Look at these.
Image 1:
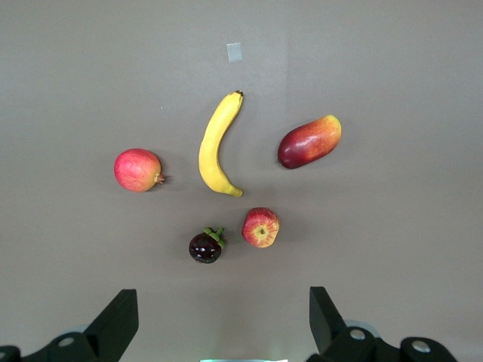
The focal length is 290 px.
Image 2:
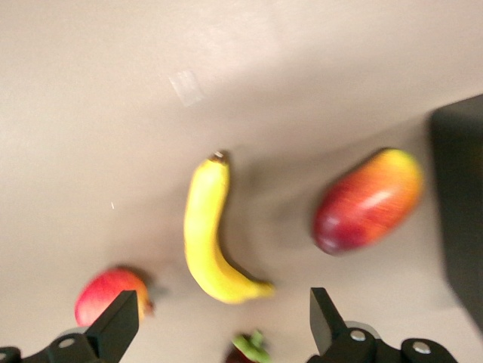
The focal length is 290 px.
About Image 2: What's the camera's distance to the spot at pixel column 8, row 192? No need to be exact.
About 336 mm
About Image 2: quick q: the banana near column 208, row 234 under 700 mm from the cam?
Yes
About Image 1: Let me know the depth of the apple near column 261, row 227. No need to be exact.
About 510 mm
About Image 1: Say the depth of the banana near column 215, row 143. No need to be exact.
About 508 mm
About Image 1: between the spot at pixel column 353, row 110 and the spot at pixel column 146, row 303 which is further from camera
The spot at pixel column 146, row 303
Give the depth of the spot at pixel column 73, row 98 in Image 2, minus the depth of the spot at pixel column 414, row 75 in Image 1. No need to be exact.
-218 mm
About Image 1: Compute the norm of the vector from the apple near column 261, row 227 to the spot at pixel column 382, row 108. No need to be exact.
About 301 mm
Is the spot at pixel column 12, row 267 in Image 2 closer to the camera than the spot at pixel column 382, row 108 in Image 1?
Yes
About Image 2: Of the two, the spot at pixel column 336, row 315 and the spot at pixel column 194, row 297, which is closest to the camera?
The spot at pixel column 336, row 315
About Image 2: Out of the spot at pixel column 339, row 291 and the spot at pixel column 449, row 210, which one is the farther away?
The spot at pixel column 339, row 291
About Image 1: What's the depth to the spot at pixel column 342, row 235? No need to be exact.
About 574 mm
